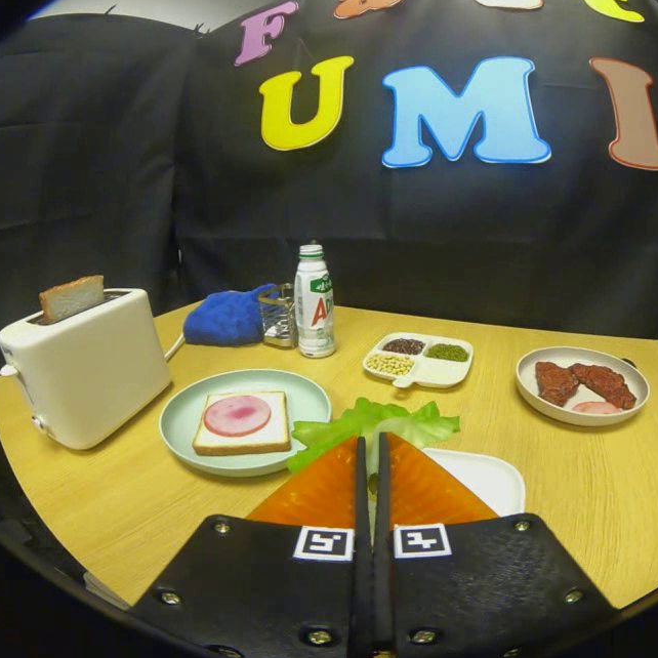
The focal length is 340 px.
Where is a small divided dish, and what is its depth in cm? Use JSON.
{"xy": [419, 359], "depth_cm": 51.8}
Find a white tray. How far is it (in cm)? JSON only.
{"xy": [493, 477], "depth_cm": 26.5}
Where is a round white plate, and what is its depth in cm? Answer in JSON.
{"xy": [581, 386], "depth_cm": 39.7}
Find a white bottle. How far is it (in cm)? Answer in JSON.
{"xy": [315, 301], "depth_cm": 52.8}
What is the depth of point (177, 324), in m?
0.71
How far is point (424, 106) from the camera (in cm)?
59.1
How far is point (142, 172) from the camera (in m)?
0.88
